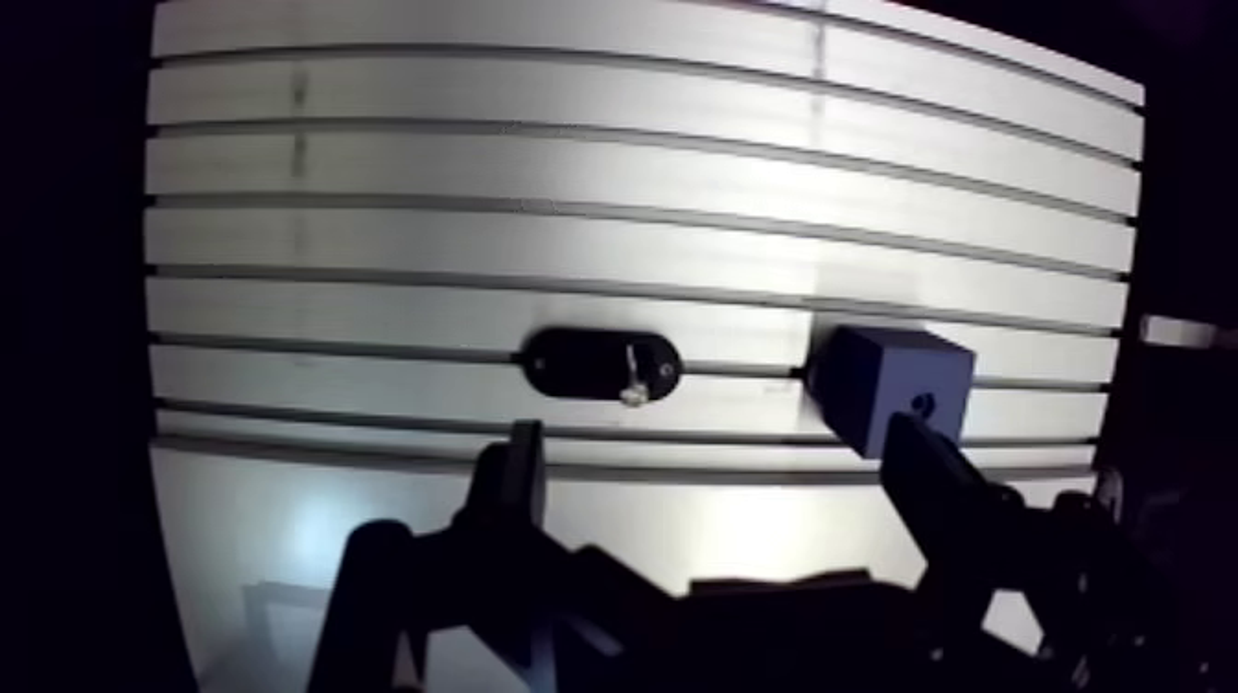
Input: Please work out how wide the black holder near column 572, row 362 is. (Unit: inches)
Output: 1.8 inches.
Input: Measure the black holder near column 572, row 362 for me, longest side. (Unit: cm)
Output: 11.4 centimetres.
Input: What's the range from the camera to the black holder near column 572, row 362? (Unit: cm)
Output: 45.7 centimetres.
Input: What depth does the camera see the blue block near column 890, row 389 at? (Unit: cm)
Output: 41.7 centimetres.
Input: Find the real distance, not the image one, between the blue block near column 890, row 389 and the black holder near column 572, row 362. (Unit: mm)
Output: 205 millimetres.
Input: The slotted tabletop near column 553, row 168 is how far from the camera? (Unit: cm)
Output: 44.0 centimetres.
